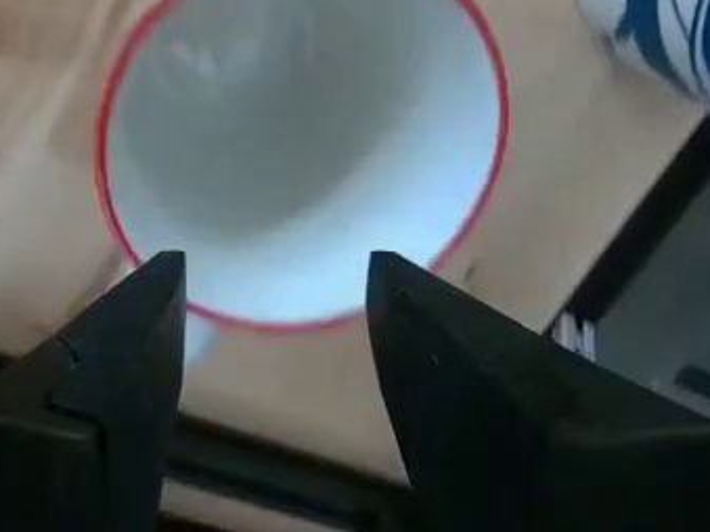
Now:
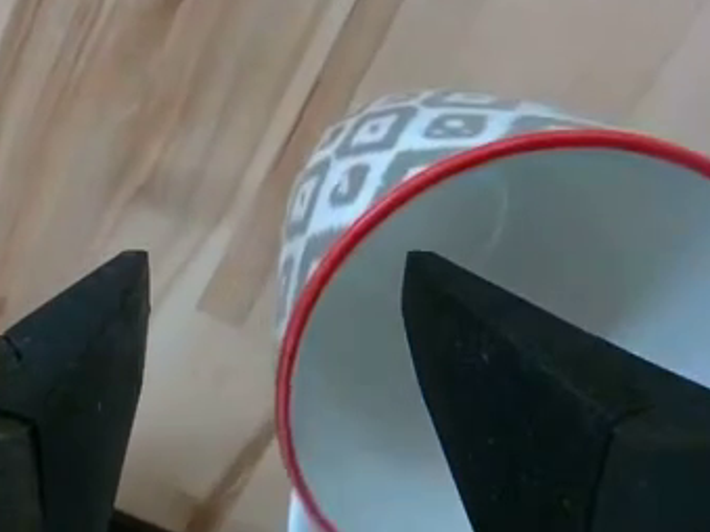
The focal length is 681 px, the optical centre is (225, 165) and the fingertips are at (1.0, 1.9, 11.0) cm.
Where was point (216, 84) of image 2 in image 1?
out of view
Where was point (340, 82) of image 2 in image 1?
out of view
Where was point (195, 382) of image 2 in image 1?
[47, 218]
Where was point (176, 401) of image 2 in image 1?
[29, 236]
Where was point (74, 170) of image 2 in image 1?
out of view
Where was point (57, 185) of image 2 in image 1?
out of view
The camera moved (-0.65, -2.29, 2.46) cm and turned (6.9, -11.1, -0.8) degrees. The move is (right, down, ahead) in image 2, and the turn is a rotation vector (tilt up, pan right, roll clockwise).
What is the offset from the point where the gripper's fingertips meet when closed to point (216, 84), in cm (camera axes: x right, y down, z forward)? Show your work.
Same point in image 1: out of view, so can't triangulate
Estimated depth ≈ 19.8 cm
Right of the camera = (x − centre x) × depth ÷ focal length = (216 − 225) × 19.8 ÷ 681 = -0.3 cm
Down from the camera = (y − centre y) × depth ÷ focal length = (84 − 165) × 19.8 ÷ 681 = -2.4 cm
Offset = (right, down, depth) − fingertips = (-0.3, -2.4, 19.8) − (1.0, 1.9, 11.0) = (-1.3, -4.3, 8.8) cm
If I closed now, would that point be between the fingertips? no
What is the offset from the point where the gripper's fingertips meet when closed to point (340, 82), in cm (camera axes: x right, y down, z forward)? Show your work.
Same point in image 1: out of view, so can't triangulate
Estimated depth ≈ 19.6 cm
Right of the camera = (x − centre x) × depth ÷ focal length = (340 − 225) × 19.6 ÷ 681 = 3.3 cm
Down from the camera = (y − centre y) × depth ÷ focal length = (82 − 165) × 19.6 ÷ 681 = -2.4 cm
Offset = (right, down, depth) − fingertips = (3.3, -2.4, 19.6) − (1.0, 1.9, 11.0) = (2.3, -4.3, 8.6) cm
If I closed now, would that point be between the fingertips? no
